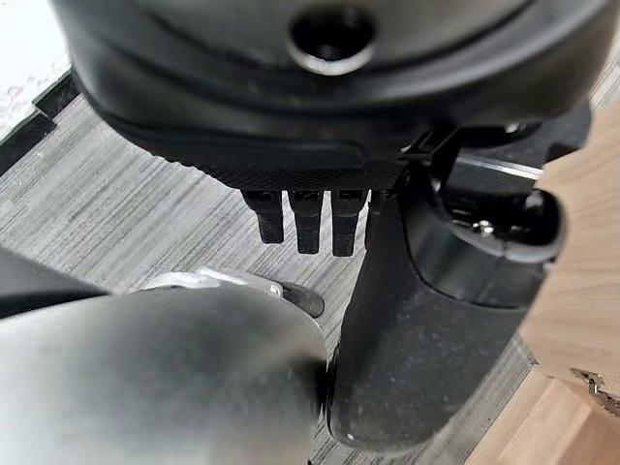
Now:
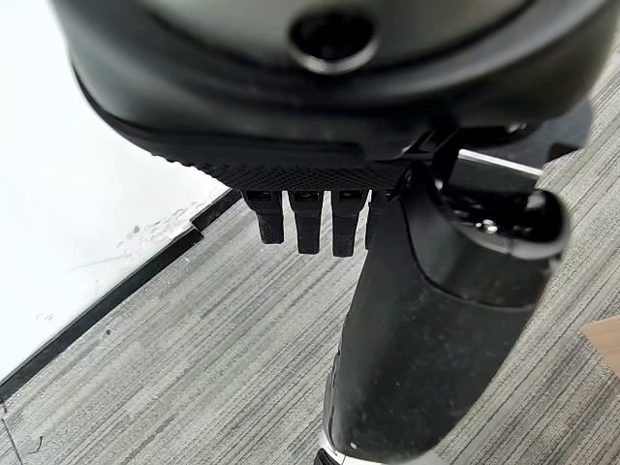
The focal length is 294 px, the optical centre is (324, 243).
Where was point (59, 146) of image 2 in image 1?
out of view
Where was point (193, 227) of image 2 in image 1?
[38, 111]
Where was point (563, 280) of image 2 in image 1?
hidden
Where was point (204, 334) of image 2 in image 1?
[76, 239]
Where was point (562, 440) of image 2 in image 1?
hidden
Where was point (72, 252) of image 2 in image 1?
out of view
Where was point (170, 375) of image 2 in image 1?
hidden
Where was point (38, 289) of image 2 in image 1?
out of view
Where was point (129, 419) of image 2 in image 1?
hidden
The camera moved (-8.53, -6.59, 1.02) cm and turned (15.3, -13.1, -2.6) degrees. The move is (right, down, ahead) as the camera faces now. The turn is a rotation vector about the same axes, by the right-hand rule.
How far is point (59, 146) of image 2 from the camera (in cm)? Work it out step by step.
In image 1: out of view, so can't triangulate
Estimated depth ≈ 48.0 cm
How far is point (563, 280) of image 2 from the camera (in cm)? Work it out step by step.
In image 1: hidden, so can't triangulate
Estimated depth ≈ 62.6 cm
